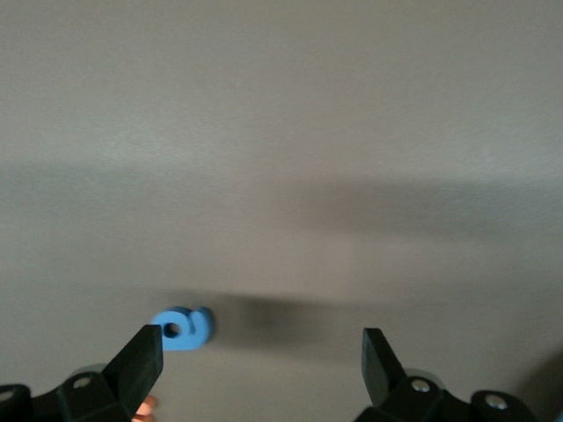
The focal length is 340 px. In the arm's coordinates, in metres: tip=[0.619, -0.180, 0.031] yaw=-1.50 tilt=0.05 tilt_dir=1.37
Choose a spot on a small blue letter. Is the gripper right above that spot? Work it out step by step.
Small blue letter: at (183, 328)
Going straight down, the gripper lands at: (270, 315)
Offset right in the image: about -0.051 m
Offset up in the image: about -0.006 m
Image right, in the arm's axes = (cos(yaw), sin(yaw)) = (cos(-1.50), sin(-1.50)) = (0.071, -0.997)
Image up, in the arm's axes = (-sin(yaw), cos(yaw)) = (0.997, 0.071)
Move = offset right * image right + offset up * image up = -0.051 * (0.071, -0.997) + (-0.006) * (0.997, 0.071) = (-0.010, 0.050) m
Goal = tip + move = (0.619, -0.180) + (-0.010, 0.050) = (0.609, -0.130) m
Distance to move = sqrt((-0.010)^2 + 0.050^2) = 0.051 m
Lined up (within 0.02 m)? 0.051 >= 0.02, so no
